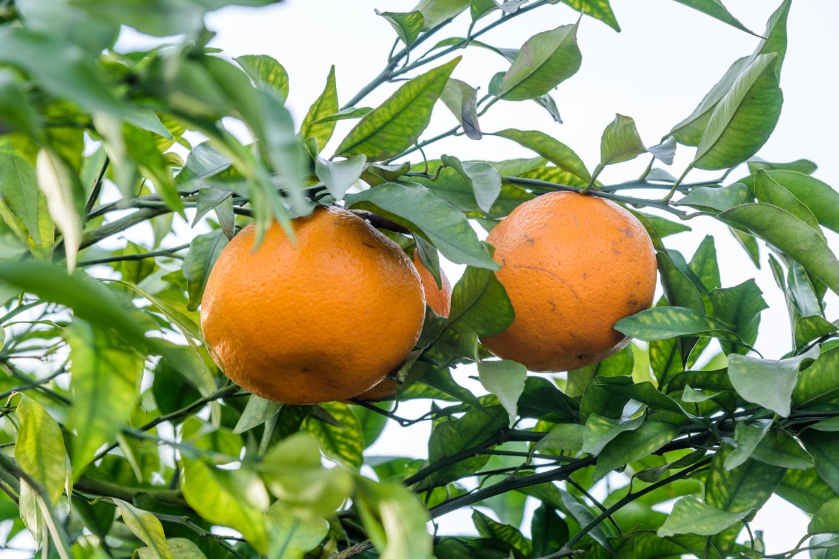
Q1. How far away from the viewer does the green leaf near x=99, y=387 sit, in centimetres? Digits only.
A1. 37.6

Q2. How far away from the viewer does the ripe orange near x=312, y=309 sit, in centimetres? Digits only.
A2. 50.0

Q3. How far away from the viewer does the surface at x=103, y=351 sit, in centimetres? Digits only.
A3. 38.6

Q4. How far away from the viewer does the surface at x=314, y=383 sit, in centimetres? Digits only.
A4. 52.4

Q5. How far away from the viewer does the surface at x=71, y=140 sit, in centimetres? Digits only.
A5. 36.6

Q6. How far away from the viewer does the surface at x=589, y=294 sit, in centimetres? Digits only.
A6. 54.1

